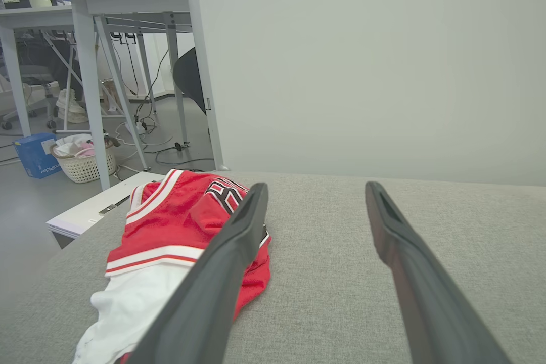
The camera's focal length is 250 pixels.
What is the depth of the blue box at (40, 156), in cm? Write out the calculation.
Actual span ≈ 21.8 cm
Endpoints: (32, 135), (47, 175)
Apparent span = √((47 − 32)² + (175 − 135)²) = 43 px
Depth = focal length × actual span ÷ apparent span = 250 × 21.8 ÷ 43 = 126.7 cm
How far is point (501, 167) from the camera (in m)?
0.66
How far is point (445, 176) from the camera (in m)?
0.69
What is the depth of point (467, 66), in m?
0.56
